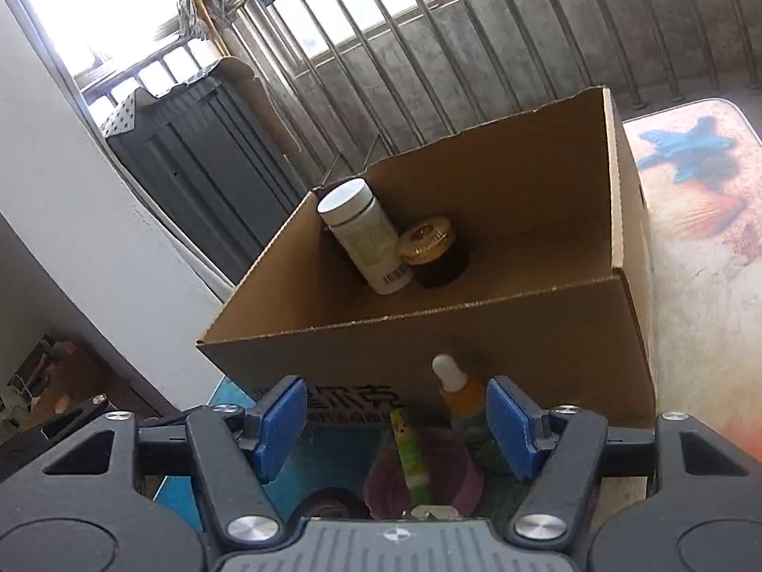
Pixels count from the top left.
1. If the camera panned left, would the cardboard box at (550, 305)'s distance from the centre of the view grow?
yes
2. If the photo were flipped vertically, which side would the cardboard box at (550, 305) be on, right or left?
right
